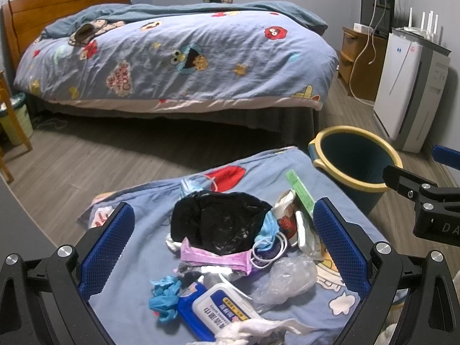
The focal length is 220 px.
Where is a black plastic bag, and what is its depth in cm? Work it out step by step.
Position in the image: (221, 224)
Edge pixels: (174, 205), (258, 232)
Span in the image = sqrt((258 - 174)^2 + (232 - 205)^2) = 88 px
True span ≈ 13.6 cm
Depth = focal length * true span / span in the image = 220 * 13.6 / 88 = 34.0 cm
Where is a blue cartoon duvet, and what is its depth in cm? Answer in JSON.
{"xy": [203, 57], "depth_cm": 74.4}
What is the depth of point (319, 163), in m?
0.480
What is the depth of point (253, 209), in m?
0.330
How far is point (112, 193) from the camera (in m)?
0.423
